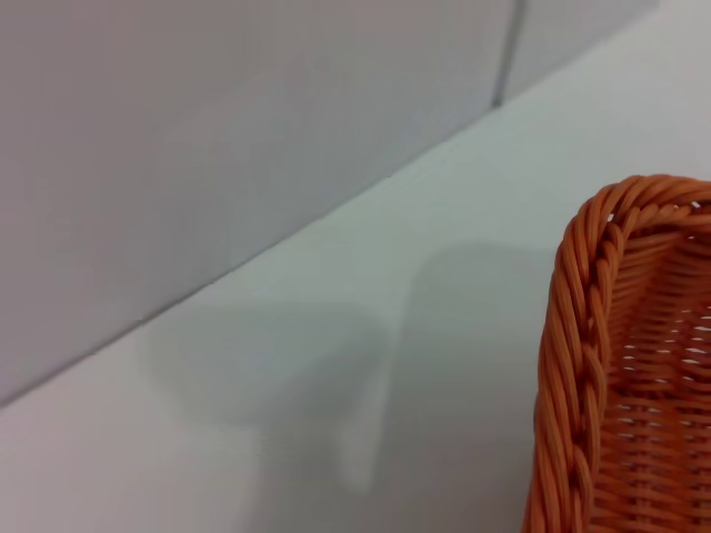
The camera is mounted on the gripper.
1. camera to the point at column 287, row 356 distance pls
0.348 m
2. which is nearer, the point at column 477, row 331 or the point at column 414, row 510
the point at column 414, row 510
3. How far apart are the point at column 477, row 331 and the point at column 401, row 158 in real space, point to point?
0.114 m
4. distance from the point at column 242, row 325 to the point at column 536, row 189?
0.188 m
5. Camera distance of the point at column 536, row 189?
0.399 m
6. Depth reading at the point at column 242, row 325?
0.357 m
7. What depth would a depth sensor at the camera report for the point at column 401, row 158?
0.401 m
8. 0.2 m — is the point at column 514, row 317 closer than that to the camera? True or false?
false
